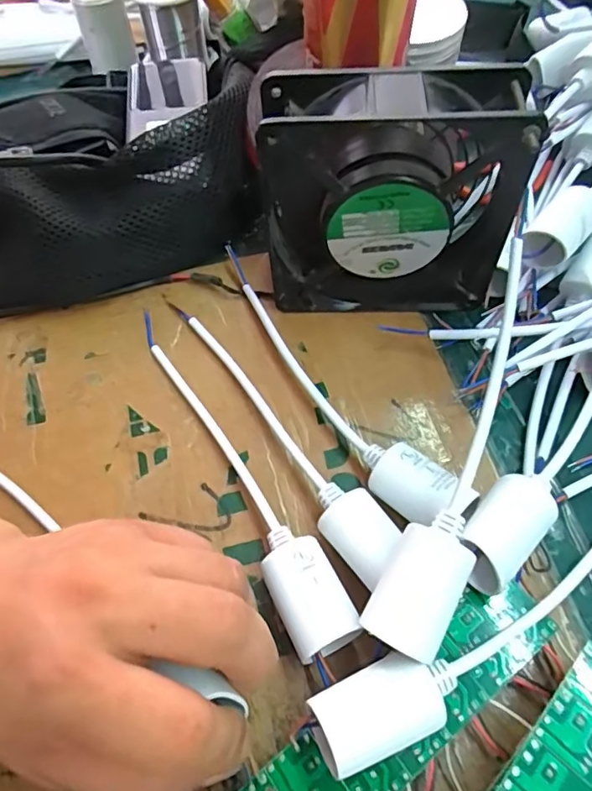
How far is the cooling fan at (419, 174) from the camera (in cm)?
27.5
